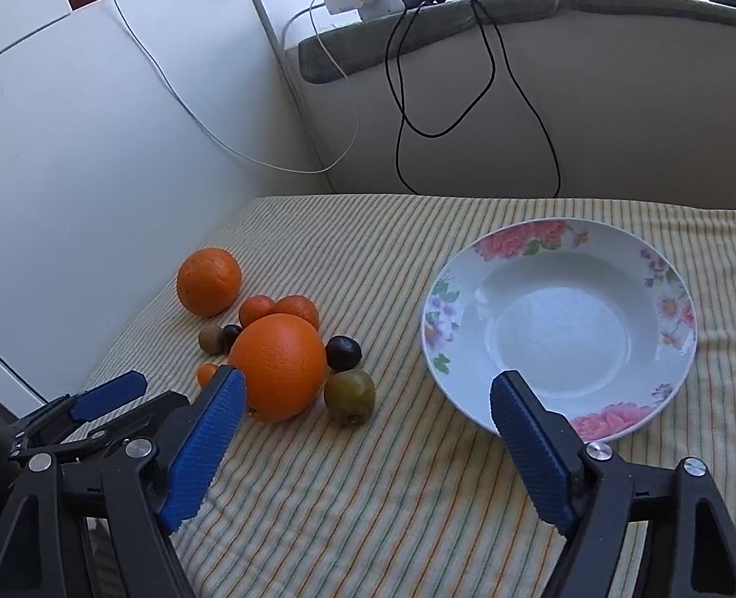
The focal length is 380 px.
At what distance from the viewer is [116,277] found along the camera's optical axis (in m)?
0.387

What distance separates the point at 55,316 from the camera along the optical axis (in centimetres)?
32.1

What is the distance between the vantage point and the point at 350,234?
37.8 cm

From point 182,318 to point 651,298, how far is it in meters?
0.424

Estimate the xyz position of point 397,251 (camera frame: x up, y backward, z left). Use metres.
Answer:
(0.043, -0.336, -0.027)

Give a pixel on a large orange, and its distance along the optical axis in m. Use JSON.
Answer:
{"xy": [278, 365], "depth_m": 0.211}

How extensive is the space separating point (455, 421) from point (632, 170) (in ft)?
1.457

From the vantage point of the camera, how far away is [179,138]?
426mm

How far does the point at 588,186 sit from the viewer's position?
1.494 feet

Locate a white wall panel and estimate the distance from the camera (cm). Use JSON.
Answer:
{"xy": [58, 133], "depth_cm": 28.3}

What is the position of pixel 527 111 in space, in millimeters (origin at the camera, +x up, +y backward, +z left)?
(247, -424, -215)

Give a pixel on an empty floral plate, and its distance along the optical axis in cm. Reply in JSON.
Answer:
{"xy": [560, 324], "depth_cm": 22.1}

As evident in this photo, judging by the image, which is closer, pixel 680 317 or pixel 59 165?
pixel 680 317

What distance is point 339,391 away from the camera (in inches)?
8.50

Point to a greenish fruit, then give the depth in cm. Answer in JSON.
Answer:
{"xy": [349, 393], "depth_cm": 21.4}

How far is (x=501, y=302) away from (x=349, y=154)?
457 mm

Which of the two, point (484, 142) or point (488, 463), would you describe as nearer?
point (488, 463)

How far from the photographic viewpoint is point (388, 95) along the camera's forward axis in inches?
19.45

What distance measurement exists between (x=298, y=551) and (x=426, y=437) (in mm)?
100

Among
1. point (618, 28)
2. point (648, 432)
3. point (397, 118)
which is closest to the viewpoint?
point (648, 432)

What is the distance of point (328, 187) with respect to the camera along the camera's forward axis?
69.4 cm
